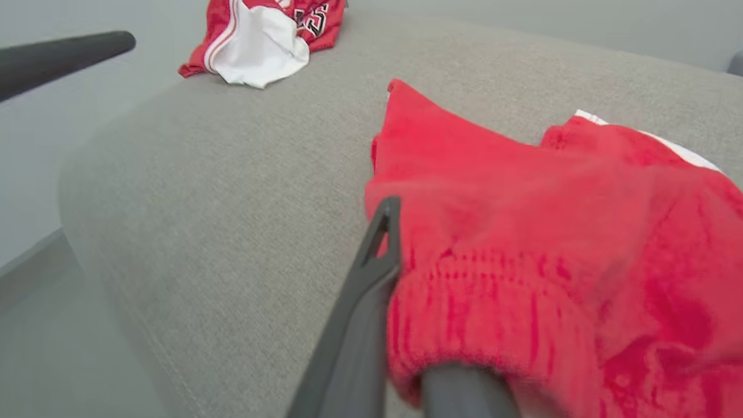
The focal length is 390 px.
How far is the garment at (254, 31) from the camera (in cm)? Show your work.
Actual size: about 15.8 cm
Edges: (207, 26), (335, 40)
Apparent size = sqrt((335 - 207)^2 + (40 - 26)^2) = 129 px
Depth = focal length * actual size / apparent size = 390 * 15.8 / 129 = 47.8 cm
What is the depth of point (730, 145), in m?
0.271
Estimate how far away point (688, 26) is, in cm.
63.5
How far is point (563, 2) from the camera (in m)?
0.747
